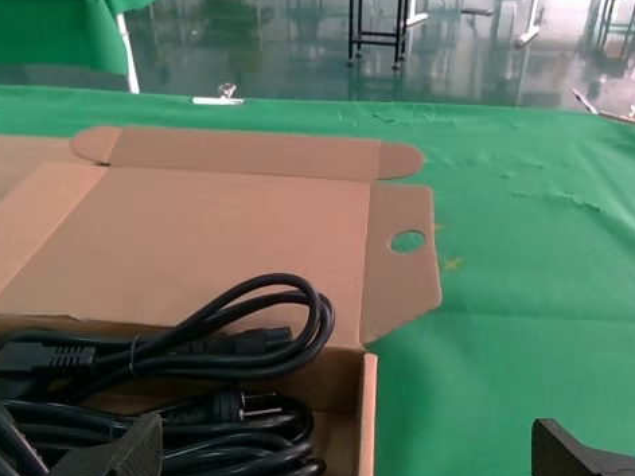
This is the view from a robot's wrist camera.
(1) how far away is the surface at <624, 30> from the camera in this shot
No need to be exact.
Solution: 338 centimeters
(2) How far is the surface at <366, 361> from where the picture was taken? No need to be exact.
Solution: 28 centimeters
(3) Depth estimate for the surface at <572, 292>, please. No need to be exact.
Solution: 39 centimeters
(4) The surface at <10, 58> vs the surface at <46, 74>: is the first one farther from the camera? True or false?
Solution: false
